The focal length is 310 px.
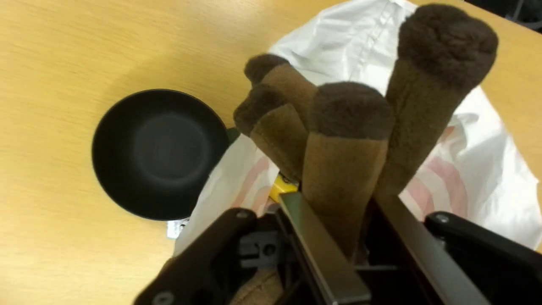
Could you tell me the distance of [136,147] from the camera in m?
0.44

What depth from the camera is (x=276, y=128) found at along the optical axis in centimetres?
13.0

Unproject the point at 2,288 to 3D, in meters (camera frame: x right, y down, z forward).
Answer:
(-0.385, 0.191, 0.443)

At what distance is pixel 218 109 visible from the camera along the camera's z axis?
45.6 centimetres

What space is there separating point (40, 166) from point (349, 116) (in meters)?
0.48

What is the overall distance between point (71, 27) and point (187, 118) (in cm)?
18.3

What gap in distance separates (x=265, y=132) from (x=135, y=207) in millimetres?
336

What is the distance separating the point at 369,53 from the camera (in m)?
0.46

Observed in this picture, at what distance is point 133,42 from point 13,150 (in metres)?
0.21

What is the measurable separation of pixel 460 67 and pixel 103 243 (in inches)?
19.82

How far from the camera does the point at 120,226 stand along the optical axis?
0.46 m

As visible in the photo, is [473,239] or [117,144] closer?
[473,239]

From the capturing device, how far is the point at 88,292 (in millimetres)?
468

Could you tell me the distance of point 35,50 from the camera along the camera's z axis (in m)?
0.40

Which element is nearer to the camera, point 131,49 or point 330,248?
point 330,248

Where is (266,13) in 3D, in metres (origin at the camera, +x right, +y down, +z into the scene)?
(-0.008, -0.201, 0.444)

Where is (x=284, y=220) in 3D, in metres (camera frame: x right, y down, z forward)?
(0.004, 0.024, 0.114)

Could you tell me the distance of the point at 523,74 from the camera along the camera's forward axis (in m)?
0.54

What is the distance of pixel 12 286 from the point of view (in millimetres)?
446

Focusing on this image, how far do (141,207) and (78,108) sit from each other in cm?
15.9
